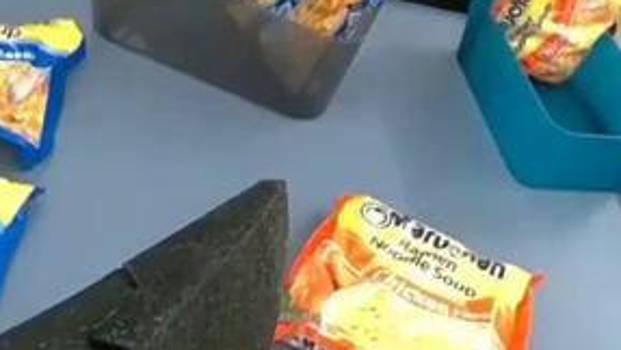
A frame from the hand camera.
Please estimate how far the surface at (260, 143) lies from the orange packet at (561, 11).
approx 27.0 centimetres

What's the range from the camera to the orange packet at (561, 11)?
54.7 centimetres, roughly.

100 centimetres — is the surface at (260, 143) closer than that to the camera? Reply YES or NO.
YES

